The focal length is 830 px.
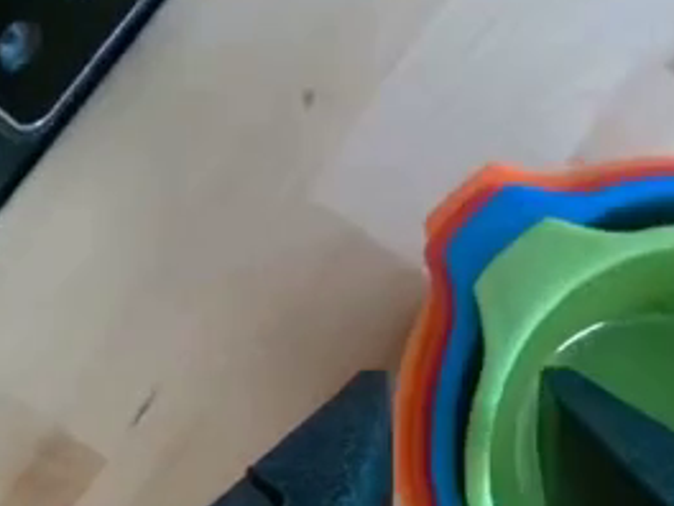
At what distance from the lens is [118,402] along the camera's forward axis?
175mm

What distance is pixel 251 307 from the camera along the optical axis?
177mm

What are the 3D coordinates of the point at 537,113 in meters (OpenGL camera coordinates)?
(0.045, 0.031, -0.182)

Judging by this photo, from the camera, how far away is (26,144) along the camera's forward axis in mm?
182

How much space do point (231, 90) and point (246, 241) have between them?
1.35 inches

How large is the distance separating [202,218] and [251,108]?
2.7cm

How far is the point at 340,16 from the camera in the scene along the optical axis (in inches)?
7.39

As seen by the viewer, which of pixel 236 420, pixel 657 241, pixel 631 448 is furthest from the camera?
pixel 236 420

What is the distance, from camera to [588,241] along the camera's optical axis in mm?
110

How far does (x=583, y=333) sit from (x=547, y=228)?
0.075 ft

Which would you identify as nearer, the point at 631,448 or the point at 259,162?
the point at 631,448

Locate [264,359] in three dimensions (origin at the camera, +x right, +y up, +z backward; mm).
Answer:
(-15, -22, -176)

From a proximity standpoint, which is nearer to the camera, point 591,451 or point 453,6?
point 591,451

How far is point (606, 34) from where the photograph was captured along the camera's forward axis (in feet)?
0.606

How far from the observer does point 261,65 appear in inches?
7.34

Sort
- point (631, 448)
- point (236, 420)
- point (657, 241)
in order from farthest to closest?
point (236, 420), point (657, 241), point (631, 448)

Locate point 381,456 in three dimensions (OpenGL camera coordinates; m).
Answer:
(0.005, -0.020, -0.082)

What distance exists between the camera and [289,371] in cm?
17.5

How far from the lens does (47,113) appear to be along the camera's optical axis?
0.171 meters

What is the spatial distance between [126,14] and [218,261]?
5.5 cm

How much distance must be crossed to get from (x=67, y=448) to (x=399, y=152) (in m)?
0.094

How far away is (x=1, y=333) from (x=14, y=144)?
40 millimetres
